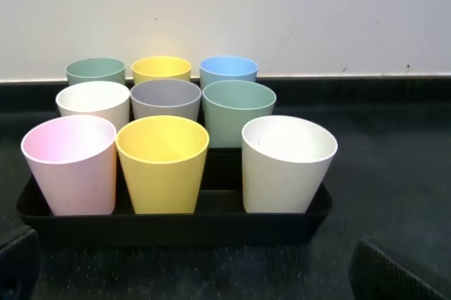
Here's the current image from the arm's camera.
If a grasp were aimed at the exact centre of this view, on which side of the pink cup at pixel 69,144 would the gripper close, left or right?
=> right
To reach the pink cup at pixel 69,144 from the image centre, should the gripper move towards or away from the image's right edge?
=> away from
